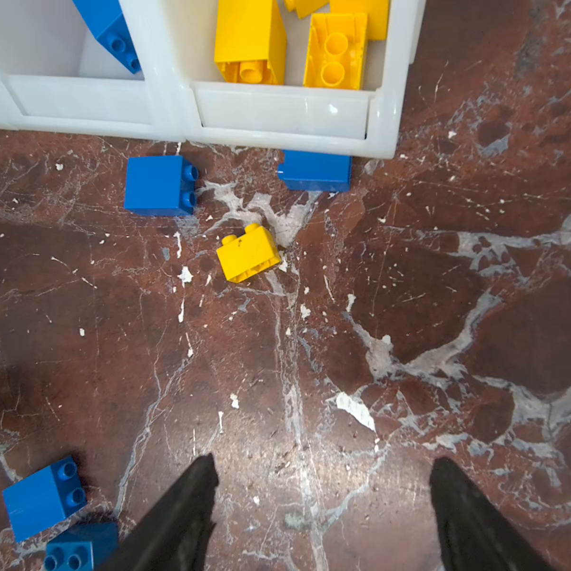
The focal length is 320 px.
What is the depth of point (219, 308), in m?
0.205
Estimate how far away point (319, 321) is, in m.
0.194
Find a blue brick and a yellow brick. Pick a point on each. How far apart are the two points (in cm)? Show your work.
Blue brick: pixel (158, 186), depth ≈ 20.1 cm
Yellow brick: pixel (249, 251), depth ≈ 18.8 cm
Offset in the image plane ≈ 7.2 cm
Depth offset = 20.1 − 18.8 = 1.3 cm
Straight-line distance = √(offset in the image plane² + depth offset²) = √(7.2² + 1.3²) = 7.3 cm
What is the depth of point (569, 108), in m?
0.180
